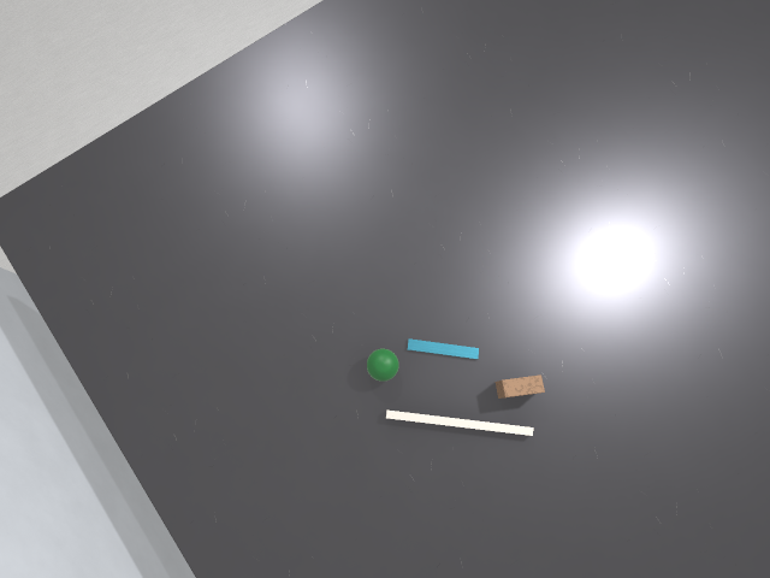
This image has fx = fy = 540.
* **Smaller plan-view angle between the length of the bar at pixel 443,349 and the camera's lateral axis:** 7°
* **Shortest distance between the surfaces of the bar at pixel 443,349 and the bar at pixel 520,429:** 81mm
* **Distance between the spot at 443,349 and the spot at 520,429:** 142mm
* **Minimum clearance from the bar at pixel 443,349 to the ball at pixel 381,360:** 23mm
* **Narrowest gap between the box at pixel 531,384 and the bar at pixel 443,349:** 38mm
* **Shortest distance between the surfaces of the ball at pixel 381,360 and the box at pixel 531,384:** 132mm
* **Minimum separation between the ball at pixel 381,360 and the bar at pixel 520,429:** 37mm
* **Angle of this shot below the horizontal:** 77°
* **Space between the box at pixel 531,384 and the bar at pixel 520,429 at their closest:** 32mm
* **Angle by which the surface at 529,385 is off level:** 0°
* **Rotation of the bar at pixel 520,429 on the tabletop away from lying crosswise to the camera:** 6°
